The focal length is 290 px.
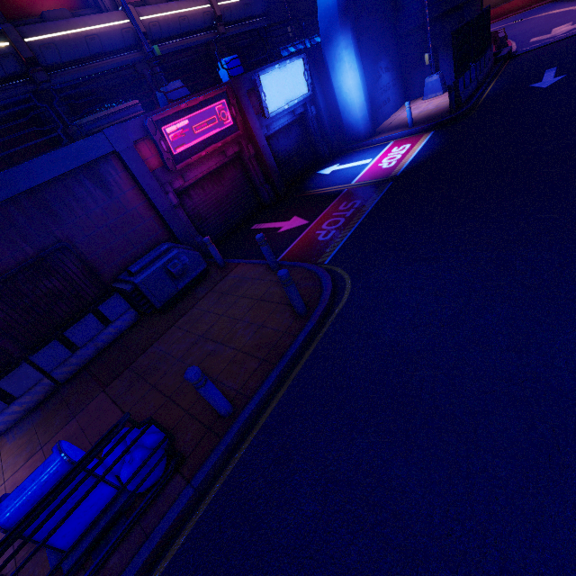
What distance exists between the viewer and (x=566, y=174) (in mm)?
6336

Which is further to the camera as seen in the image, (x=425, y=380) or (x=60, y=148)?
(x=60, y=148)

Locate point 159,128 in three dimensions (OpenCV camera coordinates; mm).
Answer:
(-3924, -4888, 8812)

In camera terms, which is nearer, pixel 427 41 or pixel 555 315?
pixel 555 315

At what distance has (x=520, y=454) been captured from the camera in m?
2.97

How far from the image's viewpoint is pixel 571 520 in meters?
2.50

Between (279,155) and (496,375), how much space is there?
43.6ft

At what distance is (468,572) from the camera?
2.50 m

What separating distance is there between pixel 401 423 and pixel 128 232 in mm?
8975

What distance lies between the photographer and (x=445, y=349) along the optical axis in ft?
13.8

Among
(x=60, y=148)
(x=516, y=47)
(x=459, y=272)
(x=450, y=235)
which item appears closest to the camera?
(x=459, y=272)

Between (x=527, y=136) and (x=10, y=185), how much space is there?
13.8 m

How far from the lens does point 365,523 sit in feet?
9.95

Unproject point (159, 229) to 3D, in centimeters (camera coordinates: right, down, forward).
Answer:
(-429, -194, 962)

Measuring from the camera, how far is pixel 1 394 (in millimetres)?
6781

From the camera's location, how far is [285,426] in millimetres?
4270

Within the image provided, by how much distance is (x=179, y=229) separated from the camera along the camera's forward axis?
9.82 metres

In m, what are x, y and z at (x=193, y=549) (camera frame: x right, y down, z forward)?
(-1.15, 3.16, 3.48)

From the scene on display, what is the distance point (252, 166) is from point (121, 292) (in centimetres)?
767

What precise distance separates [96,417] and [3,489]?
1.82 m

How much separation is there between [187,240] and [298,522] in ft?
29.0

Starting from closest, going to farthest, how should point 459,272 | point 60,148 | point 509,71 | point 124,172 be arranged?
point 459,272
point 60,148
point 124,172
point 509,71

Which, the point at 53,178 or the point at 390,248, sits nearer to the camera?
the point at 390,248
